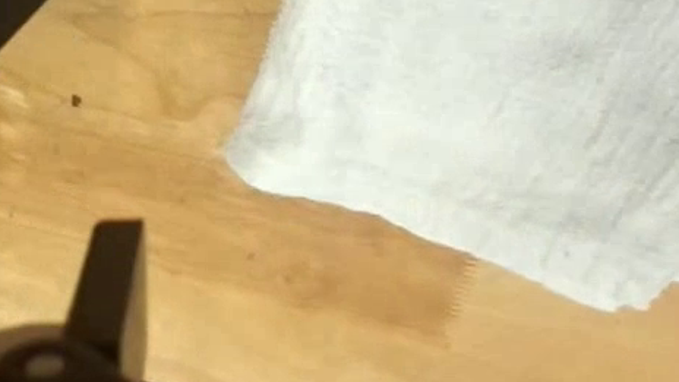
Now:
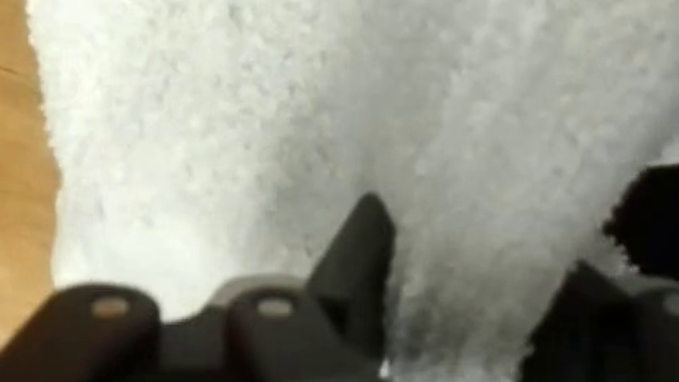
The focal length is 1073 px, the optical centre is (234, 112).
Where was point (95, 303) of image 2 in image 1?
on the gripper
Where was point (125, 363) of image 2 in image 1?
on the gripper
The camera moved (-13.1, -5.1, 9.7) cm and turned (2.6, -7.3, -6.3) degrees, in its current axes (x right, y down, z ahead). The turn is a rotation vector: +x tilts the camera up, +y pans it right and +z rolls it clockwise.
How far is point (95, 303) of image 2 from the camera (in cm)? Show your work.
In image 1: it moves with the camera, so can't triangulate
Estimated depth ≈ 12.2 cm
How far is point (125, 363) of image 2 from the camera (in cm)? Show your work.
In image 1: it moves with the camera, so can't triangulate
Estimated depth ≈ 11.4 cm
